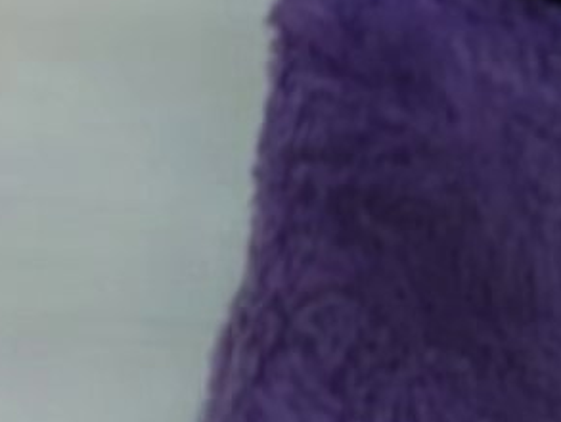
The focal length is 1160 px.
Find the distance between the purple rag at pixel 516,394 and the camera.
~0.122 meters
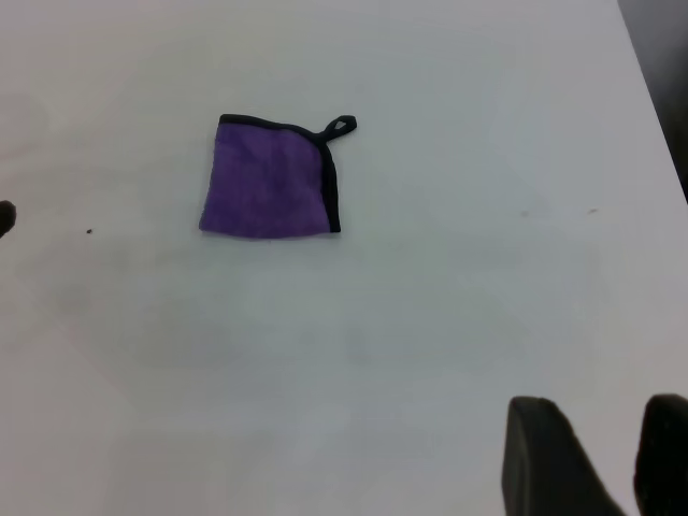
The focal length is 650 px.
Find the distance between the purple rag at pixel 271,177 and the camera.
~0.583 meters
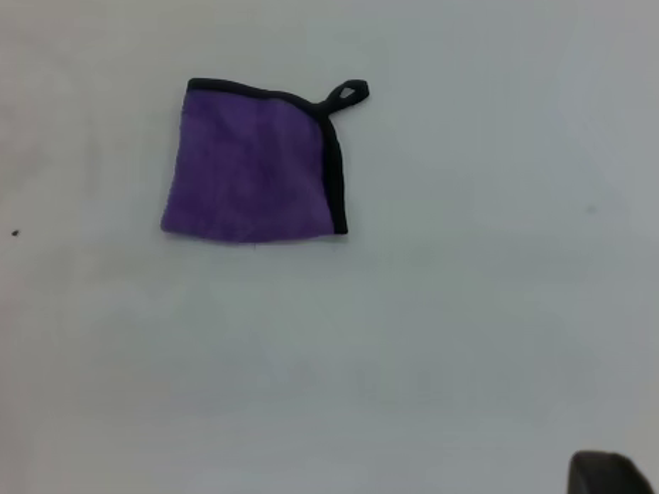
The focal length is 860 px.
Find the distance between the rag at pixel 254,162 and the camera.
~0.586 meters
